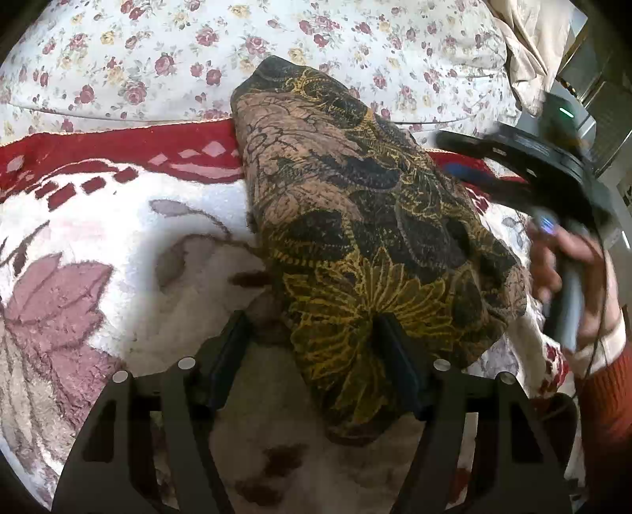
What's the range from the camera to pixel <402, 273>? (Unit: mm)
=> 115 mm
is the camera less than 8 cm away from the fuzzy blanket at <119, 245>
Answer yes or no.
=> no
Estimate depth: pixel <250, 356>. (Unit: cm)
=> 11.1 cm
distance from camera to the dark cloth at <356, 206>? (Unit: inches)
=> 4.9 in
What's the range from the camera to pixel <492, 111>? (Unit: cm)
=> 42.6 cm
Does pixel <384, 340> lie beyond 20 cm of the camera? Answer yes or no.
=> no
